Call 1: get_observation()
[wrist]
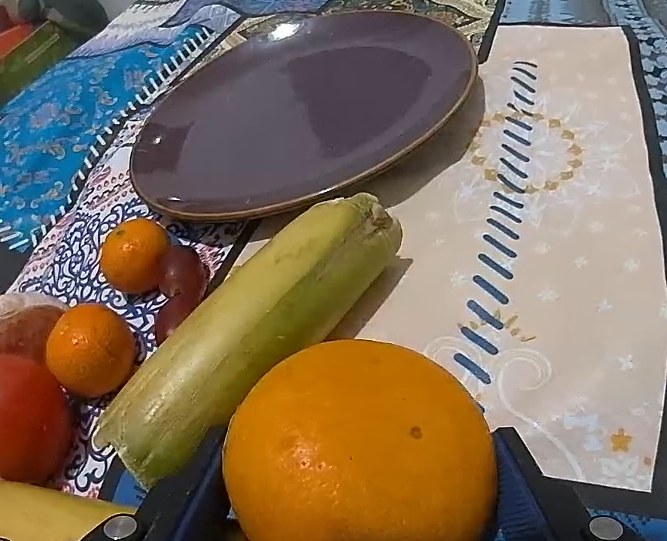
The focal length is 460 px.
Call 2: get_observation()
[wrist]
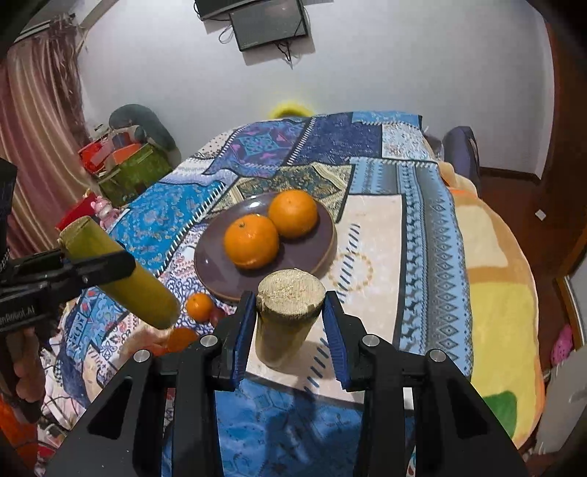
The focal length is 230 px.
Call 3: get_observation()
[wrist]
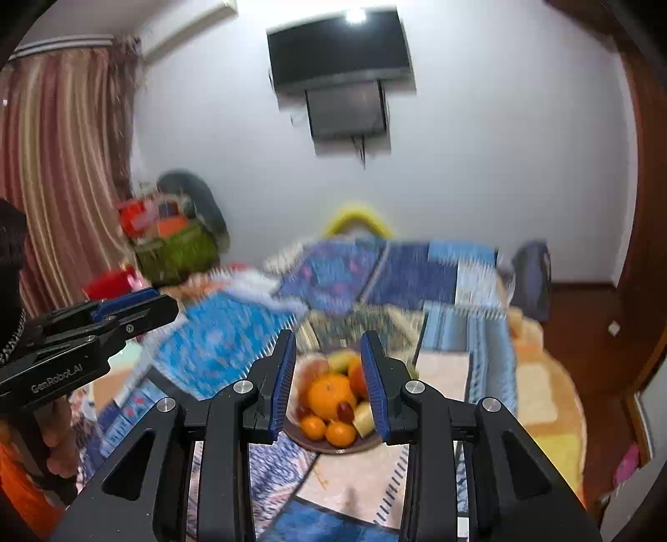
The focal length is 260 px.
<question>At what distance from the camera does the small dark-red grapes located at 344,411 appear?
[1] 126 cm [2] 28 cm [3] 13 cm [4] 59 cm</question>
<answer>2</answer>
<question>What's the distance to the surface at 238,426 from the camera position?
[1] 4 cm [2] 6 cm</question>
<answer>2</answer>
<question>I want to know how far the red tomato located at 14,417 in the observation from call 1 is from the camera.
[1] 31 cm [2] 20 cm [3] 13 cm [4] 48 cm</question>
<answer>3</answer>
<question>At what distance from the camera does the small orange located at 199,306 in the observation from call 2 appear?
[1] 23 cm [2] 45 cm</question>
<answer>1</answer>
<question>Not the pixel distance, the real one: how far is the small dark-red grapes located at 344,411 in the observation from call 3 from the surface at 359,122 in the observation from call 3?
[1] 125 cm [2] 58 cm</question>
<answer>1</answer>
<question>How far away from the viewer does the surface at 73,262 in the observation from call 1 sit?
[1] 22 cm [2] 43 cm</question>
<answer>1</answer>
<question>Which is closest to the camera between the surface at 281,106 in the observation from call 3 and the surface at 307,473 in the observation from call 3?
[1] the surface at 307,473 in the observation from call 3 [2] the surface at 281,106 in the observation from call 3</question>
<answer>1</answer>
